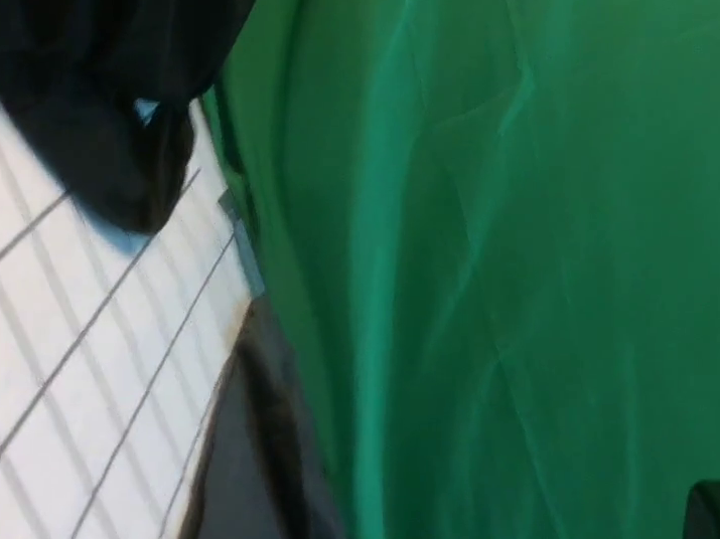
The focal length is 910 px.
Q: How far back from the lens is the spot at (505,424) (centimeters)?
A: Estimated at 71.1 cm.
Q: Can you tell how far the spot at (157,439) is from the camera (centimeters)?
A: Roughly 42.0 cm from the viewpoint.
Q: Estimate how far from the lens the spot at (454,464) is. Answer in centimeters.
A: Roughly 72.3 cm.
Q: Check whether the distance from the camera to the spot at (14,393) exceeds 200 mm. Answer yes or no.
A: Yes
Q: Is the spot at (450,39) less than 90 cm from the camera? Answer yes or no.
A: Yes
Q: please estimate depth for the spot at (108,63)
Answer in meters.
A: Depth: 0.365 m.
